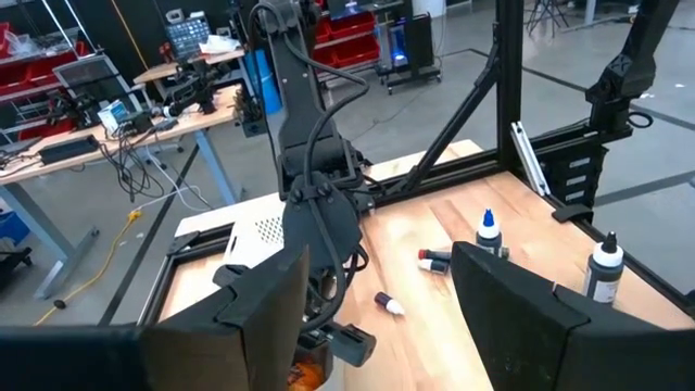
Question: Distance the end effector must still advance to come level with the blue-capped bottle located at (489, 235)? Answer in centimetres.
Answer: 33.9 centimetres

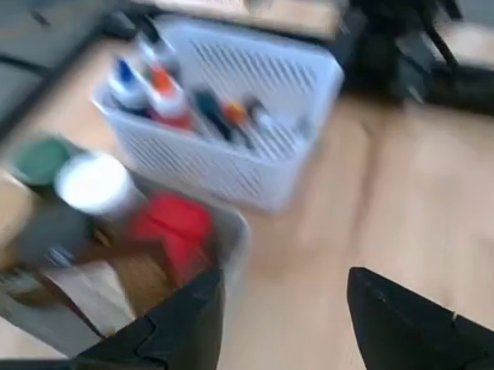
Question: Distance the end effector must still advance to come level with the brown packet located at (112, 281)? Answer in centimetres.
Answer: 10.8 centimetres

